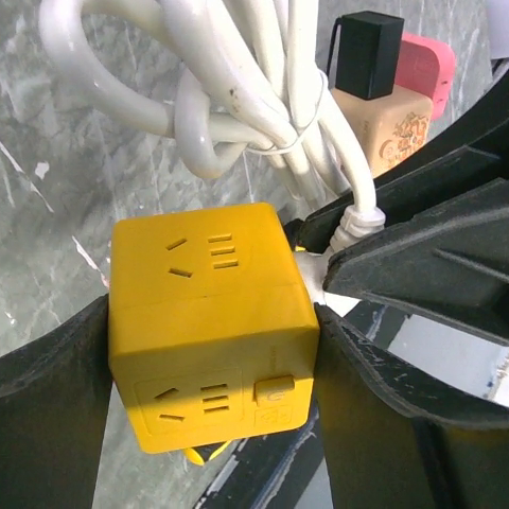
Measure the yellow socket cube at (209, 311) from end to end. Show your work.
Physical size ≈ 7.6 cm
Endpoints: (197, 211), (226, 440)
Apparent size = sqrt((226 - 197)^2 + (440 - 211)^2) = 231 px
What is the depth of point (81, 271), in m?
0.247
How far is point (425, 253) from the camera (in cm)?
14.7
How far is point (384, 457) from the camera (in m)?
0.077
